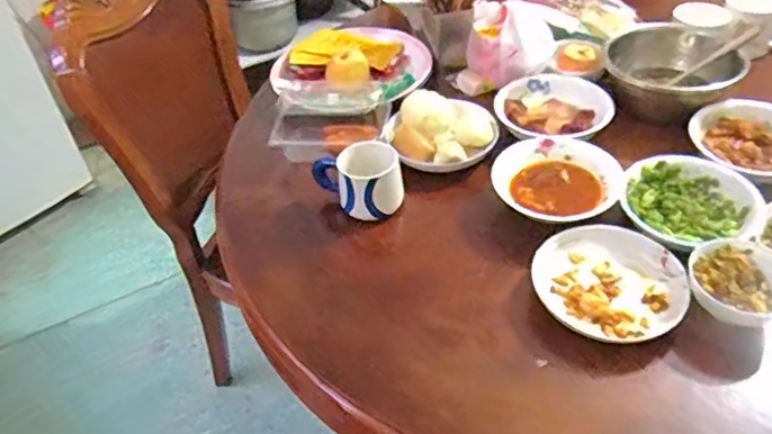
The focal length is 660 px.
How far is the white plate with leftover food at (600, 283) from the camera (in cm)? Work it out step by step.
Edges: (531, 281), (688, 281)
Actual span: about 19.6 cm
Apparent span = 688 - 531 = 157 px
Distance from the camera = focal length * actual span / apparent span = 660 * 19.6 / 157 = 82.4 cm
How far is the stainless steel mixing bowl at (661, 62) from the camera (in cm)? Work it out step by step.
Edges: (604, 67), (750, 67)
Actual span: about 23.4 cm
Apparent span = 750 - 604 = 146 px
Distance from the camera = focal length * actual span / apparent span = 660 * 23.4 / 146 = 105.8 cm
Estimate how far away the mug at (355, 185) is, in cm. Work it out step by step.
Edges: (313, 177), (402, 177)
Actual span: about 12.8 cm
Apparent span = 402 - 313 = 89 px
Distance from the camera = focal length * actual span / apparent span = 660 * 12.8 / 89 = 94.9 cm
